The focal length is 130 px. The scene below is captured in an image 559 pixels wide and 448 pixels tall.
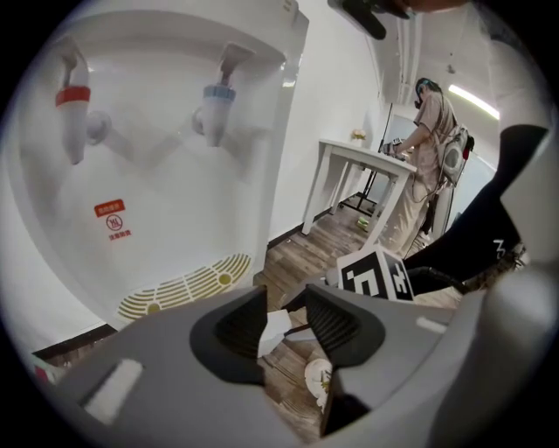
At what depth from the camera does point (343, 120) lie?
878 mm

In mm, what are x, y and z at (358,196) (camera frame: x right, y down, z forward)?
(1921, -658, 2969)

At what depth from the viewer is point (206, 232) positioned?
169mm

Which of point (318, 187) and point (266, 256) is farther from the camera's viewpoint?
point (318, 187)

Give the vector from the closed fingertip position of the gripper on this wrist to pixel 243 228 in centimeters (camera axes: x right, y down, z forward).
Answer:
(-7.0, -4.4, 10.0)

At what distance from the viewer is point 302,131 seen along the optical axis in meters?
0.602

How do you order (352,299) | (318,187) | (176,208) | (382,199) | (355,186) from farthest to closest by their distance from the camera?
(355,186), (382,199), (318,187), (176,208), (352,299)

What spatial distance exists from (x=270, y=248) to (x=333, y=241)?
1.906 feet

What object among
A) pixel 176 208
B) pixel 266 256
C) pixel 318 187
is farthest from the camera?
pixel 318 187

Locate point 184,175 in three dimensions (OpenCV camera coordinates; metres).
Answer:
(-0.104, -0.051, 0.119)

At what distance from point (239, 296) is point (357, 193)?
362.0cm

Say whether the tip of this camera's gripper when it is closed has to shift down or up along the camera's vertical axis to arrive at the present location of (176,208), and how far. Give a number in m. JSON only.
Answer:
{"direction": "up", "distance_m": 0.070}

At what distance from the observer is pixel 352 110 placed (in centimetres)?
91.9

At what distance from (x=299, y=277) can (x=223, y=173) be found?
0.727m

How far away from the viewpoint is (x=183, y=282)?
15.4 cm

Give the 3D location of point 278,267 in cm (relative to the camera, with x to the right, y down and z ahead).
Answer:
(-1.9, 27.3, 78.1)

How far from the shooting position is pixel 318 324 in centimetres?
7.6

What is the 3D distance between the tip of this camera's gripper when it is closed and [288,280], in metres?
0.663

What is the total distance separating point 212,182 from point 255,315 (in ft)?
0.481

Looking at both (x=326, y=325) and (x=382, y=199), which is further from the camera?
(x=382, y=199)

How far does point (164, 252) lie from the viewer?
5.26 inches

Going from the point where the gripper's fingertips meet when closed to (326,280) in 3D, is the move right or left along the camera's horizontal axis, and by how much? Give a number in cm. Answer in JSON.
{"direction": "right", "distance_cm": 5.3}

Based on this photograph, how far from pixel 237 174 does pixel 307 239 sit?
97.9 cm

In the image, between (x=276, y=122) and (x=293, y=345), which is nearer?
(x=276, y=122)

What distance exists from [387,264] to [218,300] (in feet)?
0.459

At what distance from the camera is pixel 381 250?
11.0 cm

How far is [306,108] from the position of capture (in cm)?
53.2
